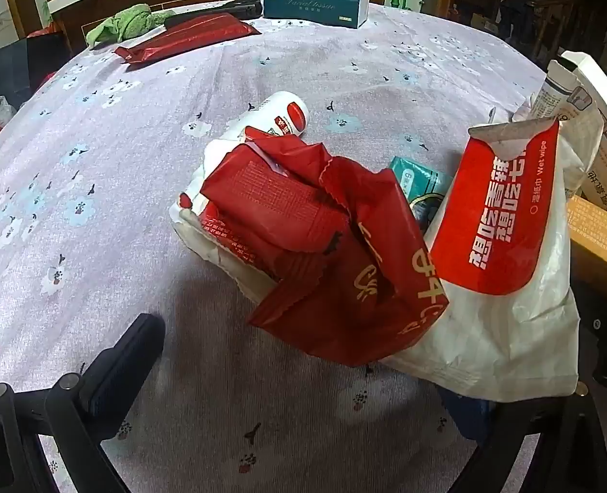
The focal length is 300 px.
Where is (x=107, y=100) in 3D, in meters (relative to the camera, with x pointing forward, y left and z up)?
(0.213, 0.187, 0.138)

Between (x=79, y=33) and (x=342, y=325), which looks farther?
(x=79, y=33)

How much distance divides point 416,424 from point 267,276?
83 mm

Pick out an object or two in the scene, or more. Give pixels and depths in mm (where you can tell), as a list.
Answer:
- green cloth [127, 23]: 300 mm
- teal wipe pack [417, 180]: 112 mm
- white plastic bag [509, 334]
- table [50, 209]: 141 mm
- red pouch [190, 37]: 263 mm
- tissue box [316, 6]: 317 mm

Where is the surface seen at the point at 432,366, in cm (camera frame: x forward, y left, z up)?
(7.3, -3.6, -3.4)

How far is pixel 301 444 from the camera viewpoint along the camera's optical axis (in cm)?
9.1

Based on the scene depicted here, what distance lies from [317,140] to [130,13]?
424 millimetres

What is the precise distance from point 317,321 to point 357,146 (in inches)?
5.32

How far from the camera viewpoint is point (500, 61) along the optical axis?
35.2cm

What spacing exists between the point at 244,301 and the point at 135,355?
51 mm

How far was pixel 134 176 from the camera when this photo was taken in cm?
15.7

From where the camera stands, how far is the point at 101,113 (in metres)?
0.201

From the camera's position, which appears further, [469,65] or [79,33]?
[79,33]

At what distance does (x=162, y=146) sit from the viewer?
173 millimetres

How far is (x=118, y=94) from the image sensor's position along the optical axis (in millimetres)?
218

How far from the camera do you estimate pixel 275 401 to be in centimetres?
10.0

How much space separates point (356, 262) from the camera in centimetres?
7.7

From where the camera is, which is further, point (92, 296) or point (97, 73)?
point (97, 73)
